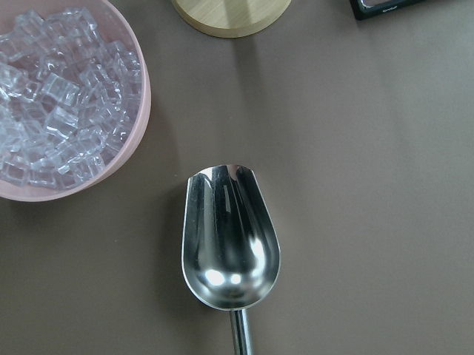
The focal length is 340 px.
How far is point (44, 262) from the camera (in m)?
0.387
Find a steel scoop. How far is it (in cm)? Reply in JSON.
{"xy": [231, 248], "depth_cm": 34.9}
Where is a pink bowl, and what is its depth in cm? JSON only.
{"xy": [114, 27], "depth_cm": 32.8}
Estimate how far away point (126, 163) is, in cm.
38.7
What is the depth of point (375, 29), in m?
0.378
